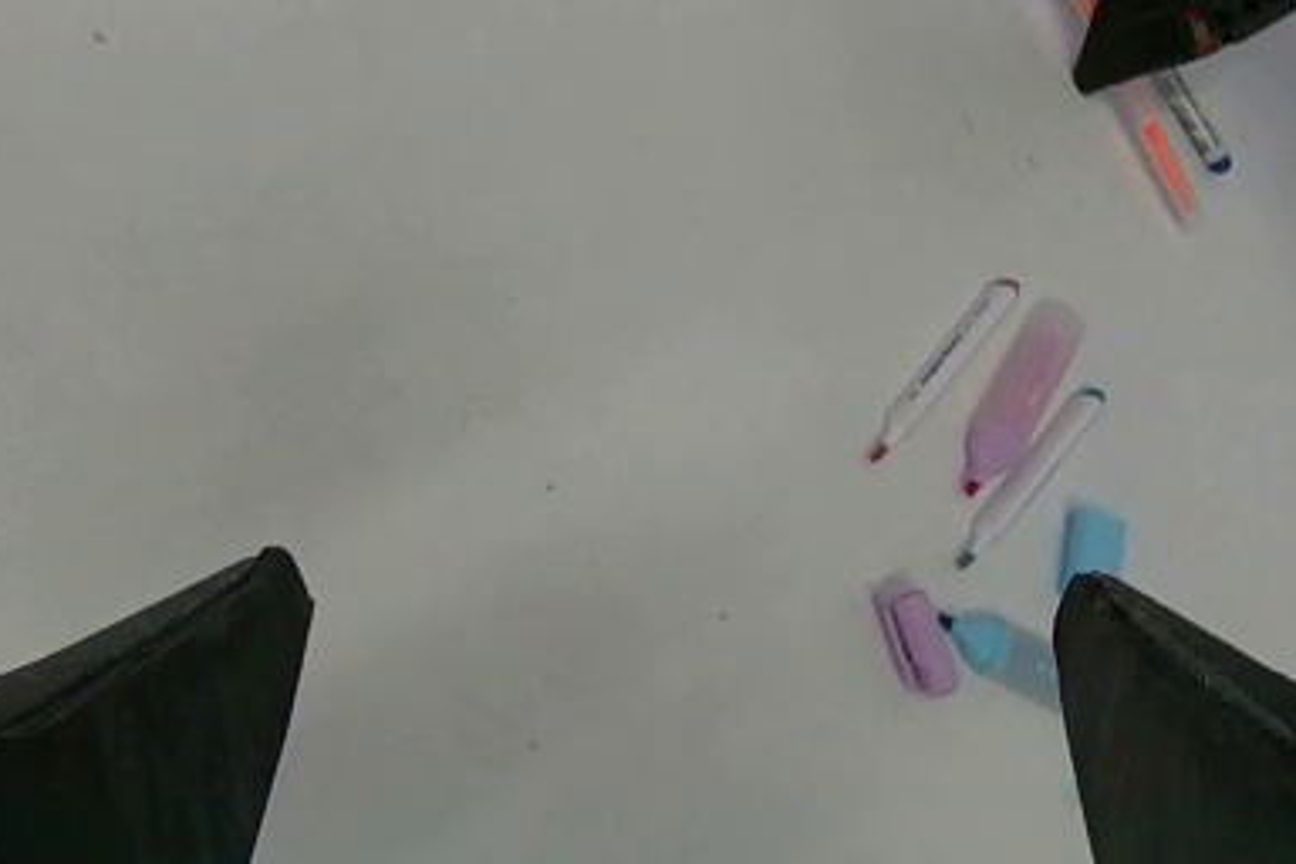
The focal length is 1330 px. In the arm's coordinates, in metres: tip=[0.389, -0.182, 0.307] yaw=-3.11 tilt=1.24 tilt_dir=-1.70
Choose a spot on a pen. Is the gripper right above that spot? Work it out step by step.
Pen: at (1000, 295)
Where the gripper would land: (290, 771)
Gap right in the image ≈ 0.270 m
Gap up in the image ≈ 0.212 m
Image right, in the arm's axes = (cos(yaw), sin(yaw)) = (cos(-3.11), sin(-3.11)) = (-1.000, -0.032)
Image up, in the arm's axes = (-sin(yaw), cos(yaw)) = (0.032, -1.000)
Move = gap right * image right + gap up * image up = 0.270 * (-1.000, -0.032) + 0.212 * (0.032, -1.000) = (-0.263, -0.221) m
Target = tip + move = (0.389, -0.182) + (-0.263, -0.221) = (0.126, -0.403) m
Length of the move = sqrt((-0.263)^2 + (-0.221)^2) = 0.344 m
Lined up (within 0.02 m)? 0.344 >= 0.02, so no
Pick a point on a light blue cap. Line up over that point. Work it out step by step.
Light blue cap: at (1091, 518)
Where the gripper would land: (290, 771)
Gap right in the image ≈ 0.310 m
Gap up in the image ≈ 0.117 m
Image right, in the arm's axes = (cos(yaw), sin(yaw)) = (cos(-3.11), sin(-3.11)) = (-1.000, -0.032)
Image up, in the arm's axes = (-sin(yaw), cos(yaw)) = (0.032, -1.000)
Move = gap right * image right + gap up * image up = 0.310 * (-1.000, -0.032) + 0.117 * (0.032, -1.000) = (-0.306, -0.127) m
Target = tip + move = (0.389, -0.182) + (-0.306, -0.127) = (0.083, -0.309) m
Length of the move = sqrt((-0.306)^2 + (-0.127)^2) = 0.331 m
Lined up before moving (within 0.02 m)? 0.331 >= 0.02, so no
